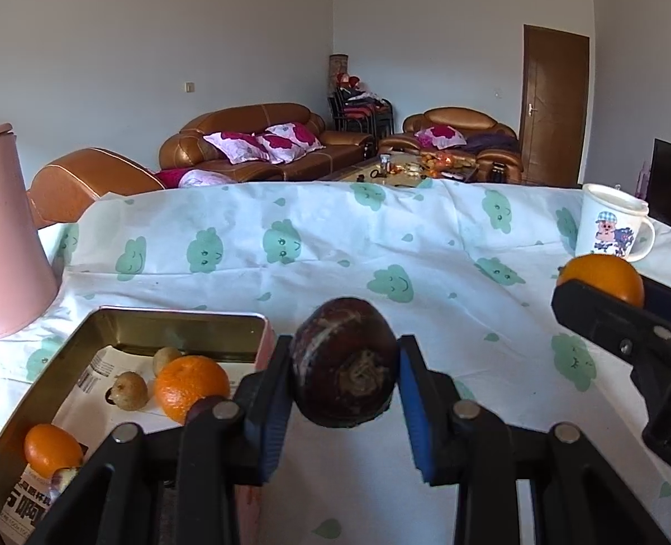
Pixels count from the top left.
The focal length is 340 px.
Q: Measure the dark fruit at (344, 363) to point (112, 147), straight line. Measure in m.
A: 2.63
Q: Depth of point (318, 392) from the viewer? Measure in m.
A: 0.10
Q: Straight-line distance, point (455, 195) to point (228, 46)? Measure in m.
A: 3.20
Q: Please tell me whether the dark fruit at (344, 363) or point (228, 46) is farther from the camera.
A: point (228, 46)
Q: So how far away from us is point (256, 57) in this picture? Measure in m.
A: 2.94
